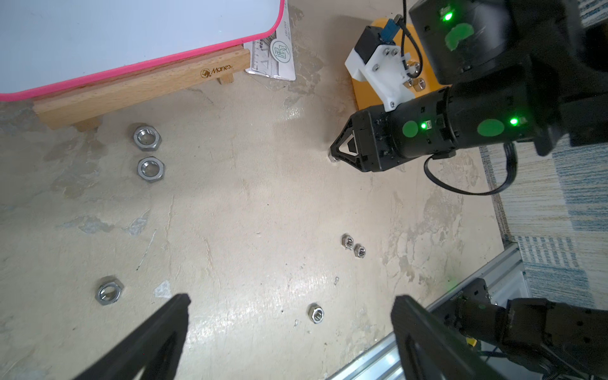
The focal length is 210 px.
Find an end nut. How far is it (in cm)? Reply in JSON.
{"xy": [150, 167], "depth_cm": 23.1}
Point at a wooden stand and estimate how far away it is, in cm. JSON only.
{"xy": [74, 107], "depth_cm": 16.9}
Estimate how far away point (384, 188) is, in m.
0.381
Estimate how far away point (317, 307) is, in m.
0.291
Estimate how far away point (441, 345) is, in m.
0.068
